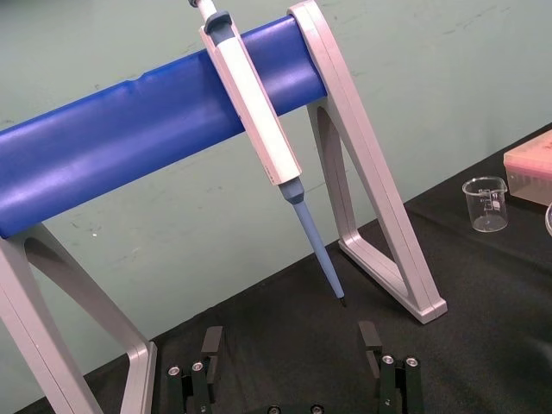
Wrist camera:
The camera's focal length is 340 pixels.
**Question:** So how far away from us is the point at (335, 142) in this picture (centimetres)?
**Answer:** 32.2

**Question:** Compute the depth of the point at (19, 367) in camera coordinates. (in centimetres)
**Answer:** 67.1

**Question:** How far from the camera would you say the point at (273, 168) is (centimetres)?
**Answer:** 22.6

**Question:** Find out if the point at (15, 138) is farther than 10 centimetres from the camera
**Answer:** Yep

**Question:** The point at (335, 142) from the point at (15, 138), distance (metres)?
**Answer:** 0.257

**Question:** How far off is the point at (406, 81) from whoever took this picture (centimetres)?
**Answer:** 73.1

